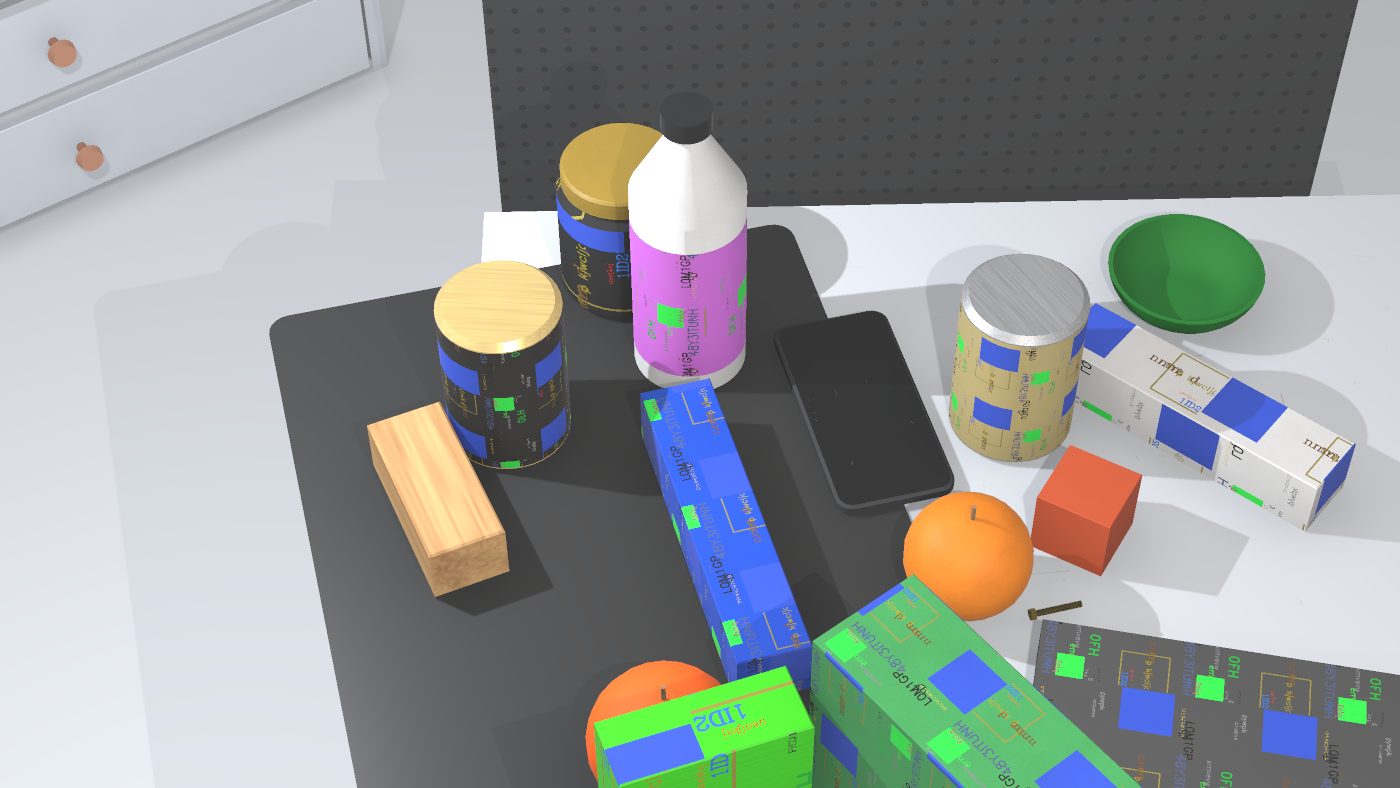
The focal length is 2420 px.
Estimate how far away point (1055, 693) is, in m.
1.301
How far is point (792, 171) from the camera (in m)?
1.875
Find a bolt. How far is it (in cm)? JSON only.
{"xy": [1053, 609], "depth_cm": 137.0}
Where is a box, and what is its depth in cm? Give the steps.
Pixel: (723, 534)
Edges: (684, 554), (765, 526)
Span in the image = sqrt((765 - 684)^2 + (554 - 526)^2) = 86 px
Actual span: about 4.9 cm
Distance from the camera = focal length * actual span / span in the image = 2420 * 4.9 / 86 = 137.9 cm
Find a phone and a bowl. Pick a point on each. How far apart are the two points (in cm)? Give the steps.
Phone: pixel (863, 413), depth: about 146.2 cm
Bowl: pixel (1185, 273), depth: about 154.7 cm
Offset across the image: about 23.0 cm
Depth offset = 154.7 - 146.2 = 8.5 cm
Distance = sqrt(offset across the image^2 + depth offset^2) = sqrt(23.0^2 + 8.5^2) = 24.5 cm
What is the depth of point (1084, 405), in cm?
147.6
